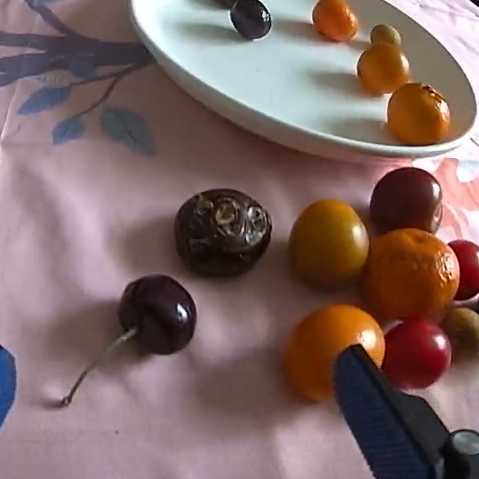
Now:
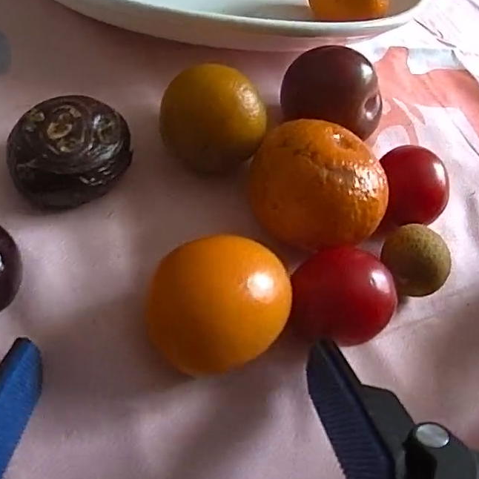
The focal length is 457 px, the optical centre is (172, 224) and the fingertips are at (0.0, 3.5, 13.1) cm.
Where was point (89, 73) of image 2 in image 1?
[225, 166]
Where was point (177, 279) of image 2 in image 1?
[314, 331]
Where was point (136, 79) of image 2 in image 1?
[263, 177]
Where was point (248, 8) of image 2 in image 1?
[345, 126]
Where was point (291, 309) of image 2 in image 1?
[383, 359]
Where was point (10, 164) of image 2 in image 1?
[179, 238]
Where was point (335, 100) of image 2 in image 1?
[414, 216]
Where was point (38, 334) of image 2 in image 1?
[204, 369]
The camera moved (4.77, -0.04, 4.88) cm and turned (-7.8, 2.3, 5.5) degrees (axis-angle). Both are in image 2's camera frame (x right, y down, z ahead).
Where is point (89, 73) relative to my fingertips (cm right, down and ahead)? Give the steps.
In image 1: (225, 166)
Lens distortion: small
Corrected for the turn = (225, 166) rotated by (7.8, -2.3, -5.5) degrees = (199, 98)
Disparity in x = 199 − 89 = 110 px
Pixels from centre = 199 − 172 = 27 px
Depth = (focal length × move right − pixels from centre × move ahead) / disparity = (457 × 4.77 − 27 × 4.88) / 110 = (2179.89 − 131.76) / 110 = 2048.13 / 110 = 18.6 cm
Right of the camera ≈ -3.6 cm
Down from the camera ≈ -6.5 cm
From the fingertips = (right, down, depth) − fingertips = (-3.6, -6.5, 18.6) − (0.0, 3.5, 13.1) = (-3.6, -10.0, 5.5) cm
Is that point where the fingertips would close? no
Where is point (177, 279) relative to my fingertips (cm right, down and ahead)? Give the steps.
In image 1: (314, 331)
Lens distortion: too large to triangulate
Depth ≈ 10.9 cm
Right of the camera = (x − centre x) × depth / focal length = (177 − 172) × 10.9 / 457 = 0.1 cm
Down from the camera = (y − centre y) × depth / focal length = (279 − 224) × 10.9 / 457 = 1.3 cm
From the fingertips = (right, down, depth) − fingertips = (0.1, 1.3, 10.9) − (0.0, 3.5, 13.1) = (0.1, -2.2, -2.2) cm
Is that point where the fingertips would close? no
